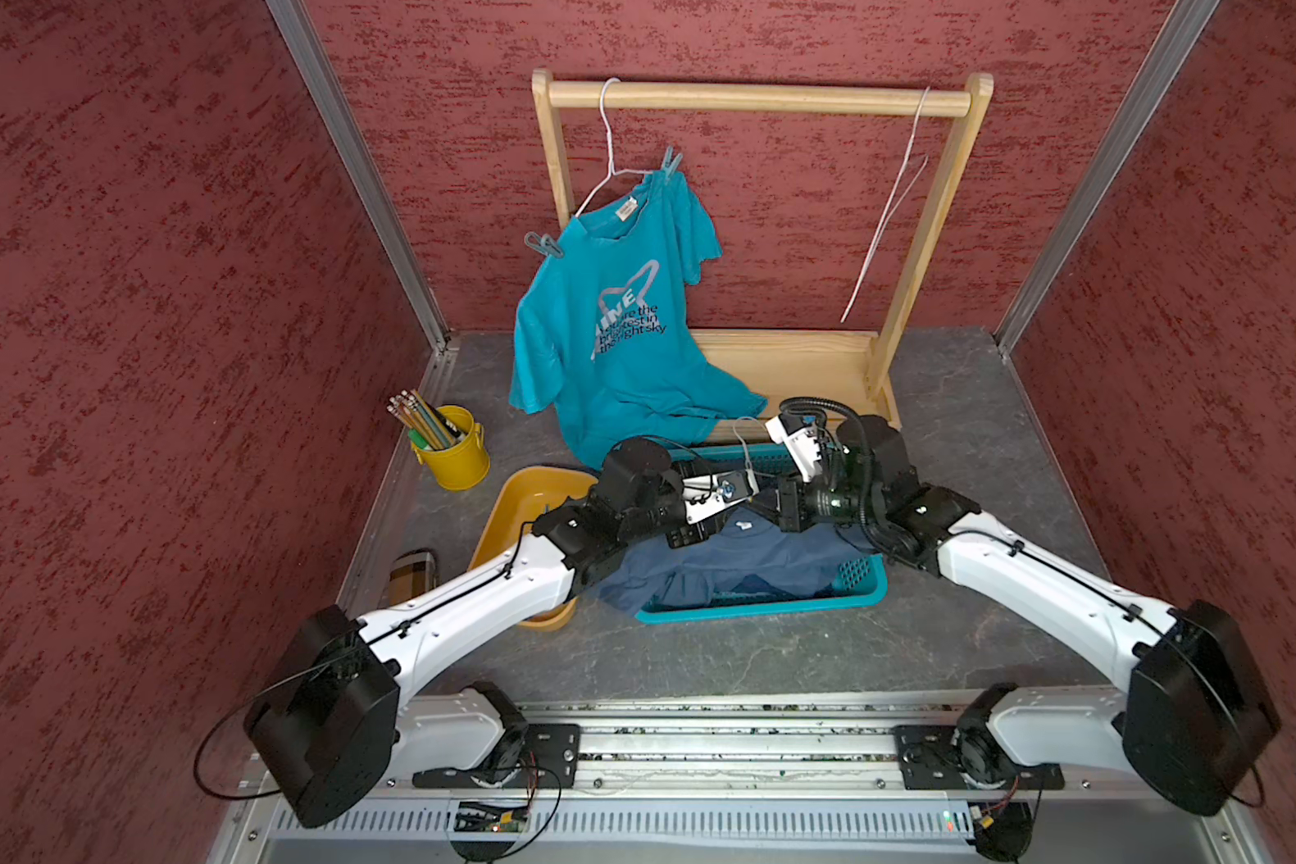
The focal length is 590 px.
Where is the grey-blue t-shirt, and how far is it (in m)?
(642, 574), 0.788 m
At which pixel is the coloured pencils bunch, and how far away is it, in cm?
(429, 428), 92.6 cm
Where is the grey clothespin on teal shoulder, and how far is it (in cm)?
(546, 245), 71.3 cm
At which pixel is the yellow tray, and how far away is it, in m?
(525, 494), 0.969 m
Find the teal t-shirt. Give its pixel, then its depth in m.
(610, 337), 0.997 m
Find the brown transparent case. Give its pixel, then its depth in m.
(411, 573), 0.869 m
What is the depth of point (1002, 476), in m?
1.030
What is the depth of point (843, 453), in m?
0.637
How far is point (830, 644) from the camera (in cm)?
85.1
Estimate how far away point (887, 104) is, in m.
0.702
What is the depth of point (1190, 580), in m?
0.810
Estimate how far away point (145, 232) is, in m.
0.601
